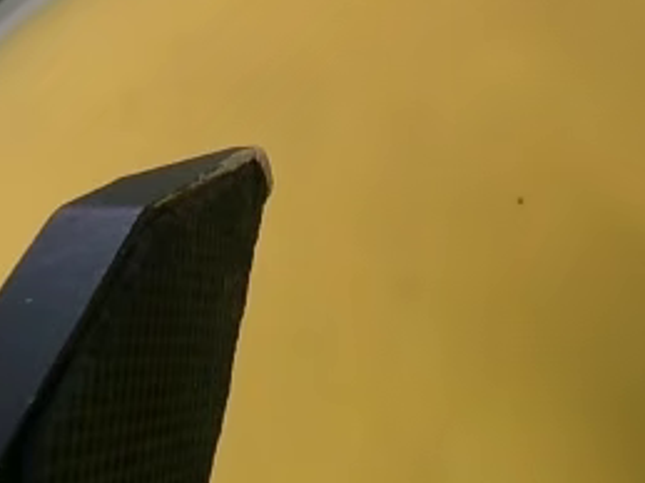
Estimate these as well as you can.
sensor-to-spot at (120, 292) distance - 72mm
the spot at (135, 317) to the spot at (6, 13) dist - 340mm
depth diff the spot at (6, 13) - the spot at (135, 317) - 310mm
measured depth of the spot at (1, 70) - 368mm
